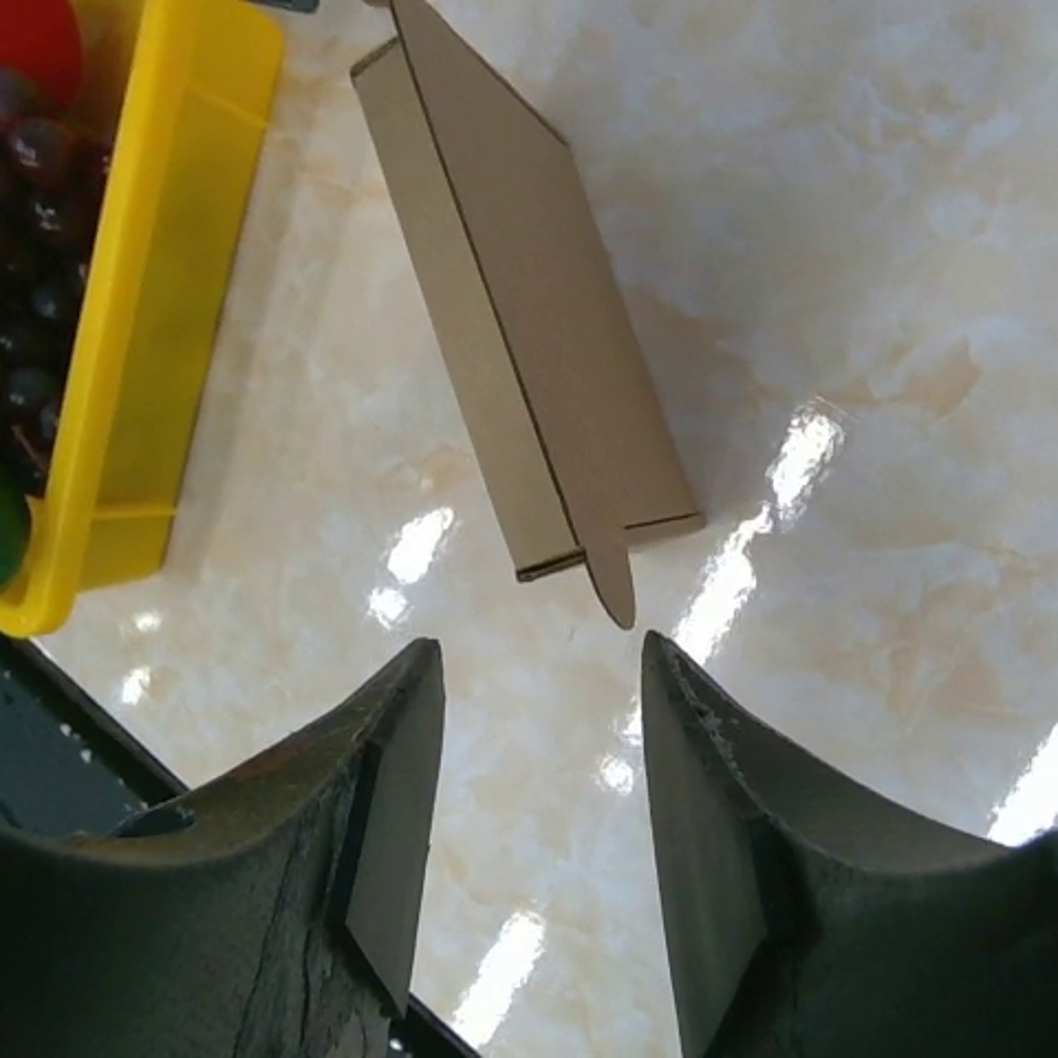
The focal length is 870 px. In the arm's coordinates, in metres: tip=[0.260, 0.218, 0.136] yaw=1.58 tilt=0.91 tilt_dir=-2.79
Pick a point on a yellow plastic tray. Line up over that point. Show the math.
Yellow plastic tray: pixel (195, 65)
Spot straight below the gripper: (711, 591)
Gap right in the picture ≈ -0.157 m
Gap up in the picture ≈ 0.166 m
Picture right, in the arm's axes = (cos(yaw), sin(yaw)) = (cos(1.58), sin(1.58)) = (-0.009, 1.000)
Picture up, in the arm's axes = (-sin(yaw), cos(yaw)) = (-1.000, -0.009)
Move = gap right · picture right + gap up · picture up = -0.157 · (-0.009, 1.000) + 0.166 · (-1.000, -0.009) = (-0.165, -0.158) m
Target = tip + move = (0.260, 0.218) + (-0.165, -0.158) = (0.095, 0.060) m
Length of the move = √((-0.165)² + (-0.158)²) = 0.228 m
Lined up before the move (within 0.02 m)? 0.228 ≥ 0.02, so no
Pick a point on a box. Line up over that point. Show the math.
Box: pixel (576, 452)
Spot straight below the gripper: (711, 591)
Gap right in the picture ≈ -0.014 m
Gap up in the picture ≈ 0.038 m
Picture right, in the arm's axes = (cos(yaw), sin(yaw)) = (cos(1.58), sin(1.58)) = (-0.009, 1.000)
Picture up, in the arm's axes = (-sin(yaw), cos(yaw)) = (-1.000, -0.009)
Move = gap right · picture right + gap up · picture up = -0.014 · (-0.009, 1.000) + 0.038 · (-1.000, -0.009) = (-0.038, -0.014) m
Target = tip + move = (0.260, 0.218) + (-0.038, -0.014) = (0.222, 0.204) m
Length of the move = √((-0.038)² + (-0.014)²) = 0.040 m
Lined up before the move (within 0.02 m)? 0.040 ≥ 0.02, so no
